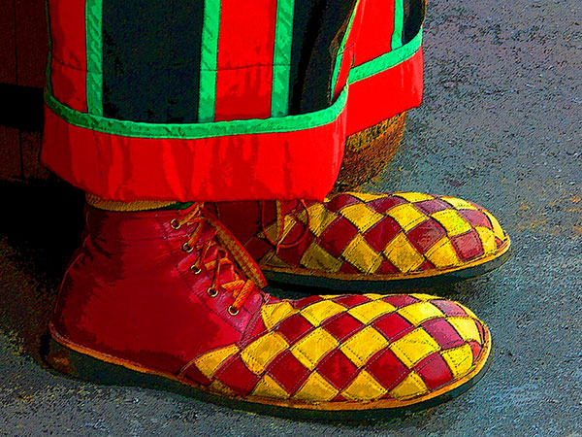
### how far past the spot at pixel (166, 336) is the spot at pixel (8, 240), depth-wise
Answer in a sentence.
The camera's distance to the spot at pixel (8, 240) is greater than its distance to the spot at pixel (166, 336) by 0.22 meters.

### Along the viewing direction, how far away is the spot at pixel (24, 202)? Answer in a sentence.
Seen from the camera, the spot at pixel (24, 202) lies at a depth of 1.36 meters.

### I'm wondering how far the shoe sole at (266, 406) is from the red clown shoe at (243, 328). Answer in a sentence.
The estimated distance from the shoe sole at (266, 406) to the red clown shoe at (243, 328) is 0.07 meters.

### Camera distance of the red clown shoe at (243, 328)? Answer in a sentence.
The distance between the lens and the red clown shoe at (243, 328) is 1.14 meters.

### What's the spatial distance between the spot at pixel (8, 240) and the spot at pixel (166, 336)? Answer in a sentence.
From the spot at pixel (8, 240) to the spot at pixel (166, 336) it is 0.30 meters.

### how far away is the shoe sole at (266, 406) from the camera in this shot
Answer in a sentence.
The estimated depth of the shoe sole at (266, 406) from the camera is 1.13 meters.

